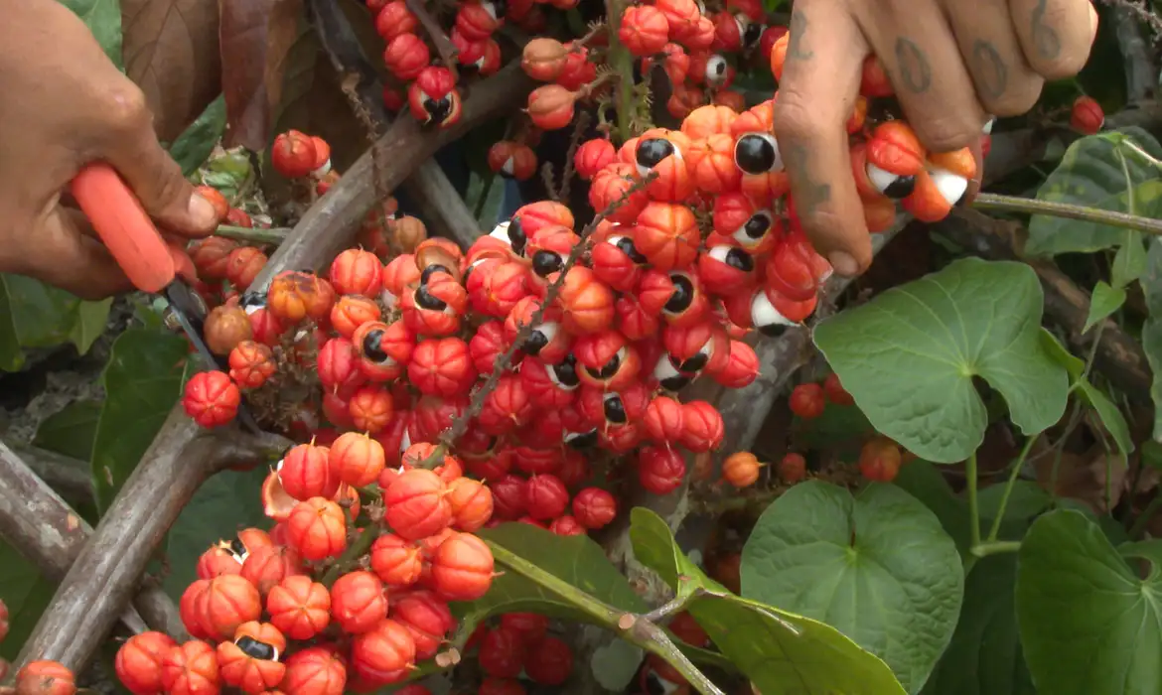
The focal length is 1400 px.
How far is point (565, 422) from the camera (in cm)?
32.7
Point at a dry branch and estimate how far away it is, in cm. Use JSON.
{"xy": [206, 450], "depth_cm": 34.8}
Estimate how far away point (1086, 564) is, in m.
0.361
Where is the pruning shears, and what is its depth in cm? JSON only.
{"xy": [147, 256], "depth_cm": 31.7}
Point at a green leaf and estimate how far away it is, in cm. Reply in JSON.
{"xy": [944, 355], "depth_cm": 37.0}
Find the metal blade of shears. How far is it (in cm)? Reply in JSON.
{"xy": [196, 335], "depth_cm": 35.0}
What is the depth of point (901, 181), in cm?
27.3
